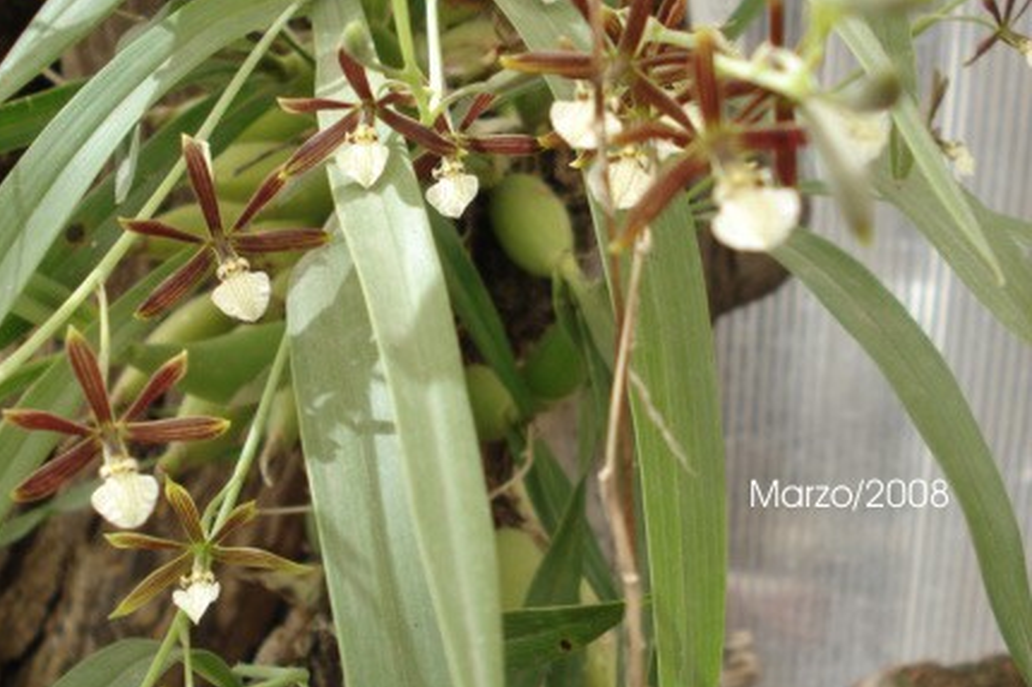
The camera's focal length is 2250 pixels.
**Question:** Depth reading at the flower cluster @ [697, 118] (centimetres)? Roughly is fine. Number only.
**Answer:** 49

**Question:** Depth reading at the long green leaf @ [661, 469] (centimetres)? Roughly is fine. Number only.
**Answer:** 57

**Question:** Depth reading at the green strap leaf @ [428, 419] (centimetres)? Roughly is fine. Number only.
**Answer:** 51

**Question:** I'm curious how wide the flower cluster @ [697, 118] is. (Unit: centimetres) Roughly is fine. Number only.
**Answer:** 6

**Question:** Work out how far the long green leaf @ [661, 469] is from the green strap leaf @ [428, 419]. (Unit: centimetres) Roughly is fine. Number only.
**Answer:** 9

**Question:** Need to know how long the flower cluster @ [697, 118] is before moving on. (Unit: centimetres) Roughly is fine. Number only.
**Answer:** 8

